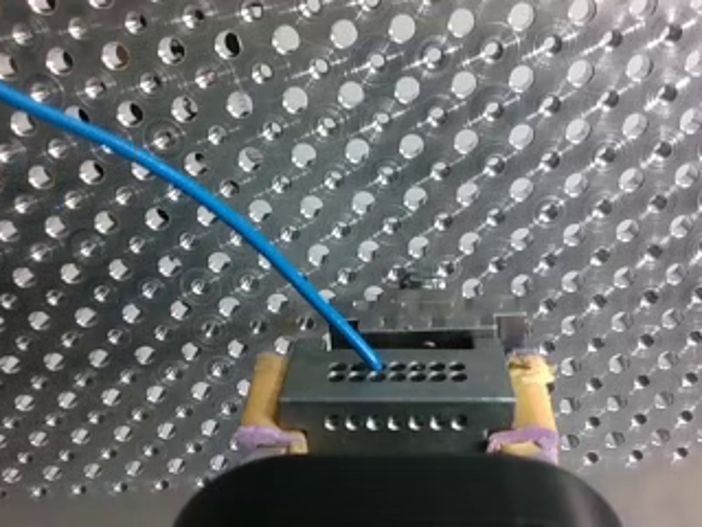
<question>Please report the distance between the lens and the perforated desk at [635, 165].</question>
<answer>273 millimeters</answer>
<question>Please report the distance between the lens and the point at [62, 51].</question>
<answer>278 millimeters</answer>
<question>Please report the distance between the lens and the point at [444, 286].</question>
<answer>303 millimeters</answer>
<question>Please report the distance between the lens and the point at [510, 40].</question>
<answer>257 millimeters</answer>
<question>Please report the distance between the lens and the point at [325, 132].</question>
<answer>281 millimeters</answer>
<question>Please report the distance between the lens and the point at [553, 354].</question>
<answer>313 millimeters</answer>
